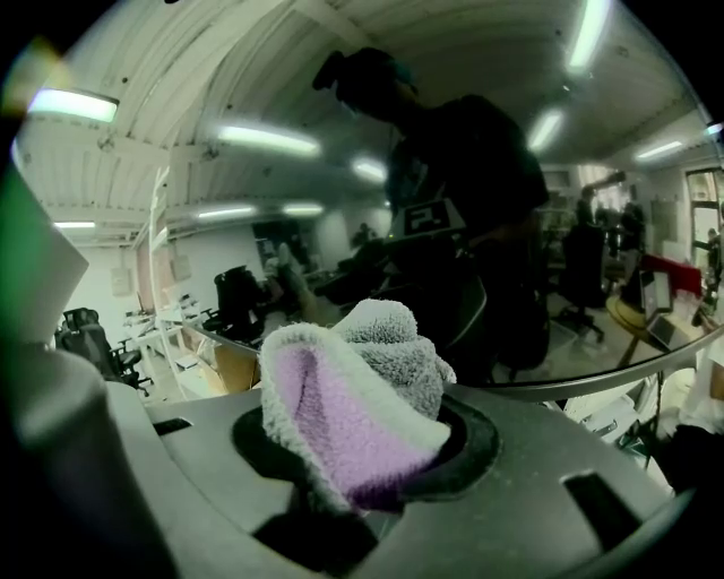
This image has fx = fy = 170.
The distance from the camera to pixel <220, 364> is 56.5 centimeters.
